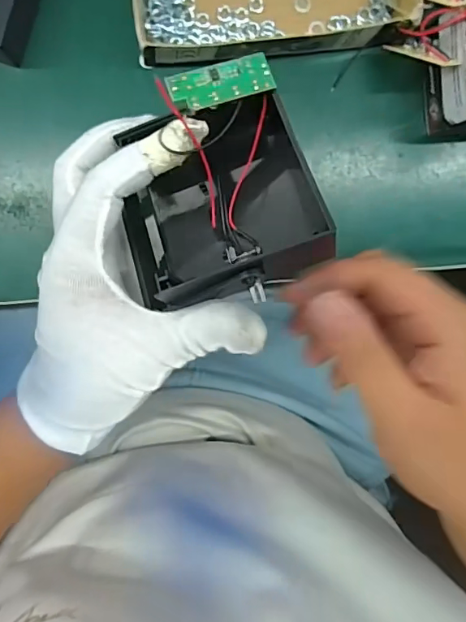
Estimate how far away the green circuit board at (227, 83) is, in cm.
21.6
